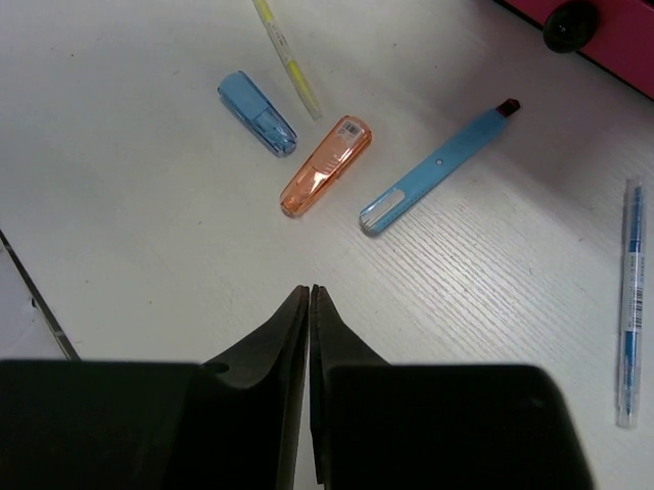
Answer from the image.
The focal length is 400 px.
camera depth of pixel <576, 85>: 28 cm
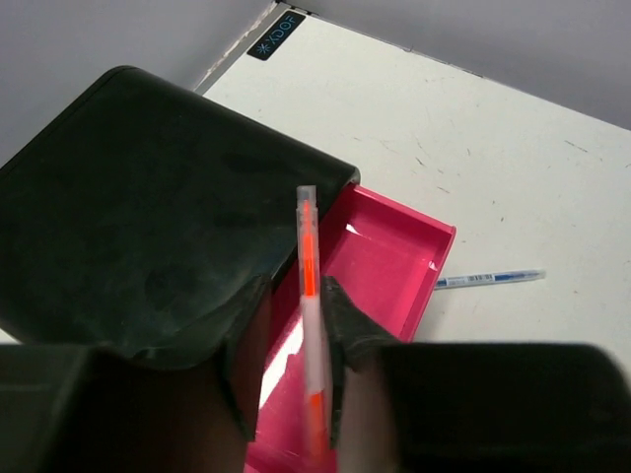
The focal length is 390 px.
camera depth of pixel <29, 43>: 34 cm
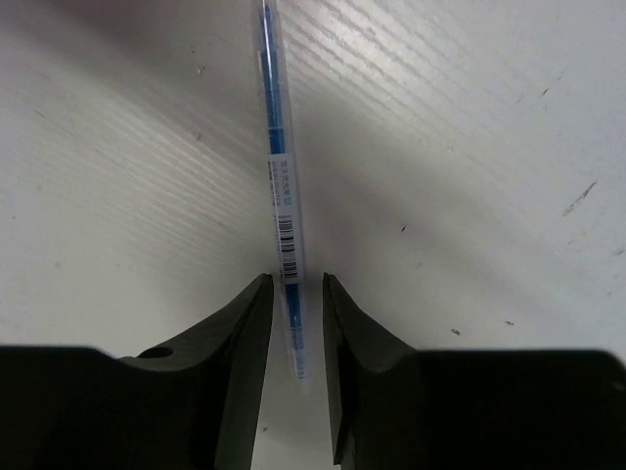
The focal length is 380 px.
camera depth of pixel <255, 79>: 13 cm
